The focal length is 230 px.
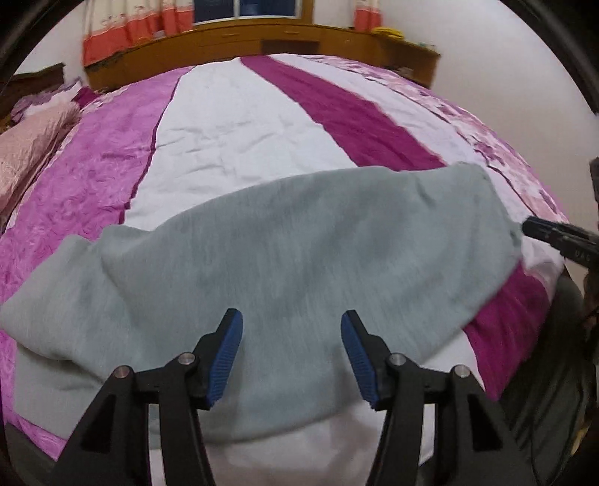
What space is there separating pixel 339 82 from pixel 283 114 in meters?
0.36

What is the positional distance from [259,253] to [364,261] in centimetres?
7.9

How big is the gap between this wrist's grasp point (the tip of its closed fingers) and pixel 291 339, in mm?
20

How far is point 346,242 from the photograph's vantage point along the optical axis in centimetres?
17.2

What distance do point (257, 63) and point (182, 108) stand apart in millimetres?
656

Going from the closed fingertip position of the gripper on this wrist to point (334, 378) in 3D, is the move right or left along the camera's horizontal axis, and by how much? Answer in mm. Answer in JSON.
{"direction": "right", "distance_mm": 28}

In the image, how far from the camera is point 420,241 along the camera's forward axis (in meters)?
0.18

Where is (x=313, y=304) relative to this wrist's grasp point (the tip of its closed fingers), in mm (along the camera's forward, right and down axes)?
(21, 16, -1)

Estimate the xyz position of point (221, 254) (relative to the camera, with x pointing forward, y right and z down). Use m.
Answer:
(0.154, -0.048, 0.000)

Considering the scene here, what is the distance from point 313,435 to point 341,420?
0.065 feet

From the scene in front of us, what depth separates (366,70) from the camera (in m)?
0.73

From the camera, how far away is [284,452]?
0.10m

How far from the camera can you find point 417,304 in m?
0.15

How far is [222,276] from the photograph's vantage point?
15.1 cm

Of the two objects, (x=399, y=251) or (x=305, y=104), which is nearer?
(x=399, y=251)

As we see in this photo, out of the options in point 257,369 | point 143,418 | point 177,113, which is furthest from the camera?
point 177,113

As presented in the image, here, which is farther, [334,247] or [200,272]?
[334,247]

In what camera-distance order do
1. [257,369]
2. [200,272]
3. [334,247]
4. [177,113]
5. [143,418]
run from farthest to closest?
[177,113] → [334,247] → [200,272] → [257,369] → [143,418]

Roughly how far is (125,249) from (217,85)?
0.60 m

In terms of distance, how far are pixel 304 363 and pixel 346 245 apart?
9.2cm

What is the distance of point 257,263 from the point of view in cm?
15.7

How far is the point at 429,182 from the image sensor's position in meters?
0.21

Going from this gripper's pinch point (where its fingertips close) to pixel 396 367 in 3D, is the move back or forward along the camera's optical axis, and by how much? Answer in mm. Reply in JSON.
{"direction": "back", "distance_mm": 63}

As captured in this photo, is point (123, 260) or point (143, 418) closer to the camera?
point (143, 418)

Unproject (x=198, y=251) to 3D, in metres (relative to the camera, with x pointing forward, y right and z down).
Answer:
(0.152, -0.064, -0.002)

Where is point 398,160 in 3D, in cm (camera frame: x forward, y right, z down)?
(27.6, 15.2, -13.2)

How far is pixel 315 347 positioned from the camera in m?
0.14
